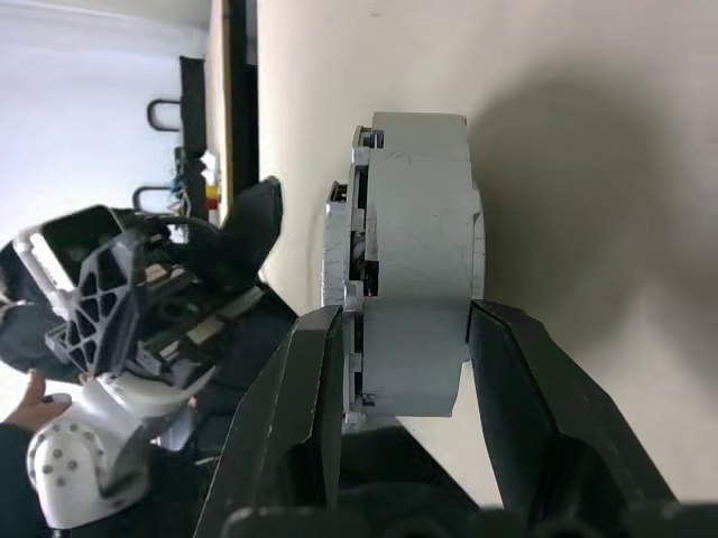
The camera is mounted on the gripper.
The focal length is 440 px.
depth of the spot at pixel x=237, y=421
(Unit: centimeters) Use a full sentence.
The estimated depth of the spot at pixel x=237, y=421 from the camera is 6.4 cm.
Depth estimate for the spot at pixel x=504, y=52, please. (Unit: centimeters) Use a full sentence.
The camera sees the spot at pixel x=504, y=52 at a depth of 13.4 cm.
Tell me the distance between the camera and the motor housing at x=417, y=281. (Unit: centimeters) Use a full sentence.
The distance between the lens and the motor housing at x=417, y=281 is 9.3 cm.
Figure out whether the spot at pixel x=673, y=398 or the spot at pixel x=158, y=483 is nearer the camera. Use a full sentence.
Comparing the spot at pixel x=158, y=483 and the spot at pixel x=673, y=398, the smaller distance from the camera belongs to the spot at pixel x=673, y=398.
How far does the spot at pixel x=580, y=54 lie from the point of view of this shot? (Unit: centimeters) Use a full sentence.
From where the picture was taken, the spot at pixel x=580, y=54 is about 10.9 cm away.
What is the depth value of the spot at pixel x=349, y=215? (Unit: centimeters) Use a full sentence.
From where the picture was taken, the spot at pixel x=349, y=215 is about 10.2 cm away.
So is the spot at pixel x=677, y=54 further from the camera than 20 cm, would you say? (Y/N)
N.
